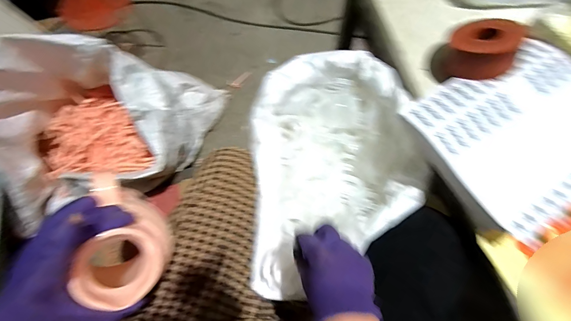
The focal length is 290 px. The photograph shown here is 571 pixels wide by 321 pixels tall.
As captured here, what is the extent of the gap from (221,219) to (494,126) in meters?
0.406

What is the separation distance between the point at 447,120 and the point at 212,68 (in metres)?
1.107

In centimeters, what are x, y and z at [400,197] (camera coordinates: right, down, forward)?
(18.3, 5.8, 45.8)

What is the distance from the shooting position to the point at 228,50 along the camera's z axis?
1273 mm

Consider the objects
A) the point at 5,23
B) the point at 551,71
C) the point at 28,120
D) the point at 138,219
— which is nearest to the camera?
the point at 138,219

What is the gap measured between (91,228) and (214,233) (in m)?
0.166

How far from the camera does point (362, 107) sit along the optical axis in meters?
0.543

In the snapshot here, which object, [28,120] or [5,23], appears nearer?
[28,120]

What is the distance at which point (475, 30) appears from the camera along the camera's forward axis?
1.412ft

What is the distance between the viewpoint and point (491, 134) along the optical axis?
1.282 feet

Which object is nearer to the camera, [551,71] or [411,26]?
[551,71]

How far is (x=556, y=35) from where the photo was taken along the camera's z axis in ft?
1.414

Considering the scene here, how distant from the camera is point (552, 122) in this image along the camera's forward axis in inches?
15.69

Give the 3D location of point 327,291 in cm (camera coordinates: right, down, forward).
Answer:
(4.7, 14.5, 32.1)

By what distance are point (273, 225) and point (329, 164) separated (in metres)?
0.162

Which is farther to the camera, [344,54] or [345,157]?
[345,157]

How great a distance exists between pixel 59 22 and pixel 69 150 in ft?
2.345

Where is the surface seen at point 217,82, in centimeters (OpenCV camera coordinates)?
(-30.6, -35.0, 129.7)

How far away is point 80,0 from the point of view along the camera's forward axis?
3.637ft

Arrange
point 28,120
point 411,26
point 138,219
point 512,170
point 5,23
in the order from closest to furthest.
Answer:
point 138,219, point 512,170, point 411,26, point 28,120, point 5,23

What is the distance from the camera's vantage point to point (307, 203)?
0.514 m

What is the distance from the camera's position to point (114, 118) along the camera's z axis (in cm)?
84.0

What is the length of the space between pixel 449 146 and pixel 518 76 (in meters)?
0.161
